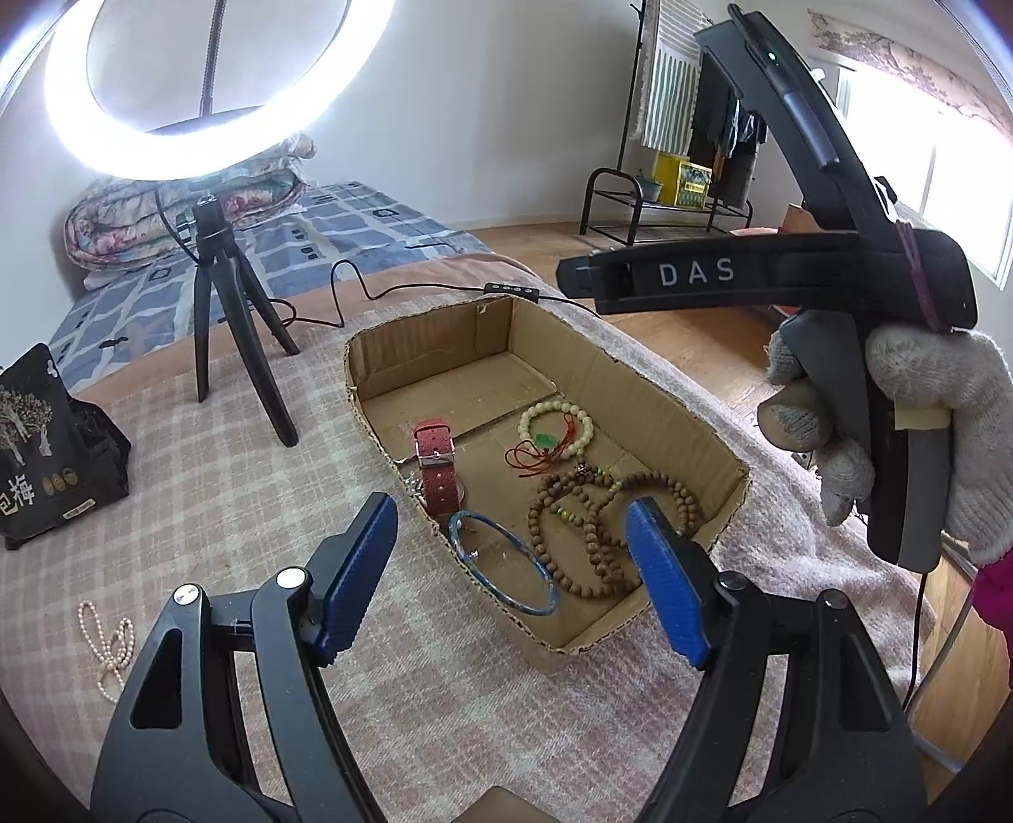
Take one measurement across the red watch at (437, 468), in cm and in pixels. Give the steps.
Real span ≈ 5.4 cm
Opposite edges: (430, 419), (444, 515)
Span in pixels = sqrt((444 - 430)^2 + (515 - 419)^2) = 97 px
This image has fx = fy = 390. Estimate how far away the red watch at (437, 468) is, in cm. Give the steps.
Depth = focal length * real span / span in pixels = 390 * 5.4 / 97 = 21.7 cm
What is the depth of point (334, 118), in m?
1.091
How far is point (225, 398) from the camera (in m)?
0.302
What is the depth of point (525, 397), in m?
0.326
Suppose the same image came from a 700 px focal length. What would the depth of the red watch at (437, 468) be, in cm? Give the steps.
Depth = focal length * real span / span in pixels = 700 * 5.4 / 97 = 39.0 cm
